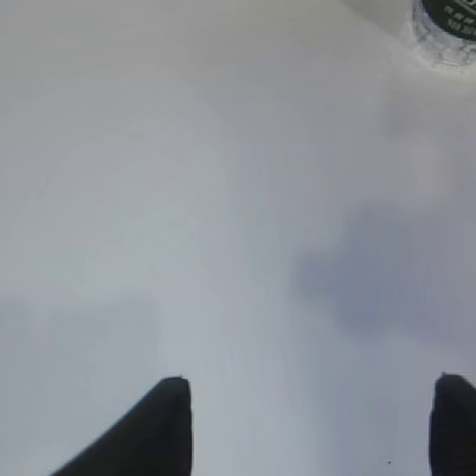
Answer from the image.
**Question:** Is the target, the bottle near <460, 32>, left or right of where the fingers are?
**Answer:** right

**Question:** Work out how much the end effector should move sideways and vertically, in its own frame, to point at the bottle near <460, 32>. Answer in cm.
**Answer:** 7.7 to the right and 7.6 up

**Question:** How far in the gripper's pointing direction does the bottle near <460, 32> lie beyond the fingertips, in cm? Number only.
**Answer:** 22.1

